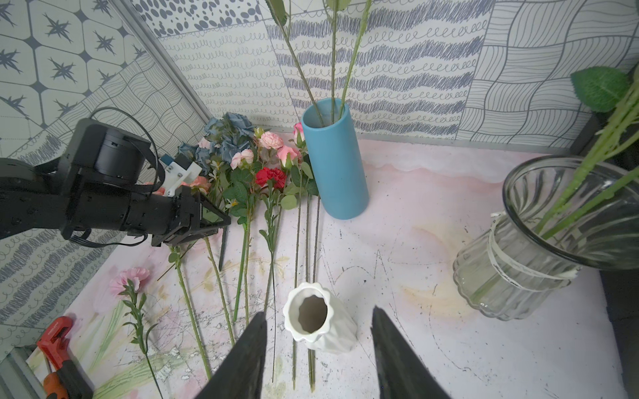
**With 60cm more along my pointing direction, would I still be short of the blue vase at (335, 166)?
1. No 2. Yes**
1

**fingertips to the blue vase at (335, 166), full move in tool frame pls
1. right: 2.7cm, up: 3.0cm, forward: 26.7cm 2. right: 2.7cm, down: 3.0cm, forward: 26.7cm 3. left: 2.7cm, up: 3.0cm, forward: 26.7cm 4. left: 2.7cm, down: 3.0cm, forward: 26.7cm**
2

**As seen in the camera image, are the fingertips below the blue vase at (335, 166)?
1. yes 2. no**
1

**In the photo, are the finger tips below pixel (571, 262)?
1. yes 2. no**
1

